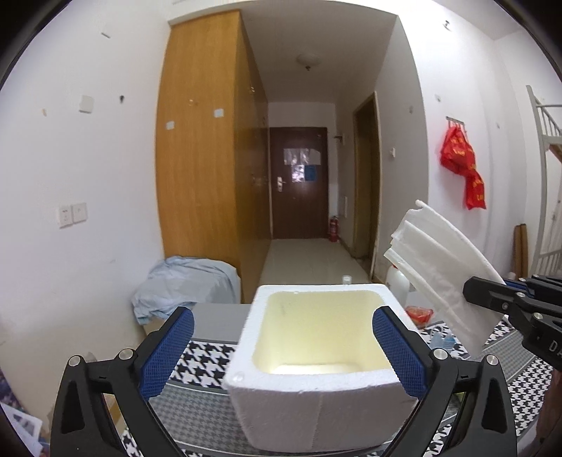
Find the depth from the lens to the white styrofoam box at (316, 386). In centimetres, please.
about 13.2 centimetres
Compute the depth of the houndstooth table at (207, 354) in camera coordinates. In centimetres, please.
about 36.1 centimetres
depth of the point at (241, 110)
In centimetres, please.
about 137.6 centimetres
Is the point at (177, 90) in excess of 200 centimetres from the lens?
no
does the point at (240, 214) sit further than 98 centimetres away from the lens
yes
